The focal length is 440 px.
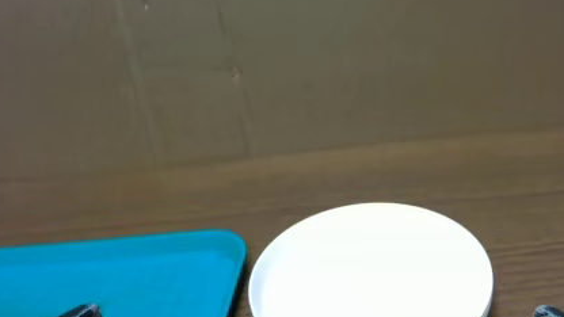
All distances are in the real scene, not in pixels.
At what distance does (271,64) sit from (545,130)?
1.224 feet

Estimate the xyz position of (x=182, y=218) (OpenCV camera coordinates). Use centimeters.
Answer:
(-11.5, 7.1, 52.3)

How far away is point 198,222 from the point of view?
0.506 meters

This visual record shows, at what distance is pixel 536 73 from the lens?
1.777 feet

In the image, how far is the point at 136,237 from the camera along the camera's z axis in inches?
18.53

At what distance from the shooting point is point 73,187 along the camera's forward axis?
26.41 inches

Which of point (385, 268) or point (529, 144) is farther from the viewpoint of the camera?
point (529, 144)

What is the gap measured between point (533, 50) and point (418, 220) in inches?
12.31

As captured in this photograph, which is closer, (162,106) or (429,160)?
(429,160)

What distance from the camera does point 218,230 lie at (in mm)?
447

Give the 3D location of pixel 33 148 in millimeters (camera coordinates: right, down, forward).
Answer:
(-385, -15, 712)

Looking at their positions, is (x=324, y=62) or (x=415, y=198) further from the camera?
(x=324, y=62)

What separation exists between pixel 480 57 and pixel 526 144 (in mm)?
124

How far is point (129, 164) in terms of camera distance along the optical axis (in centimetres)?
69.6

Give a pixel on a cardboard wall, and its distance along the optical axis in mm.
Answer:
(319, 35), 571 mm

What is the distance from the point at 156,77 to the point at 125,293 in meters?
0.326

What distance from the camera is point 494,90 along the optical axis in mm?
559

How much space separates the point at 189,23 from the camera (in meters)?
0.594
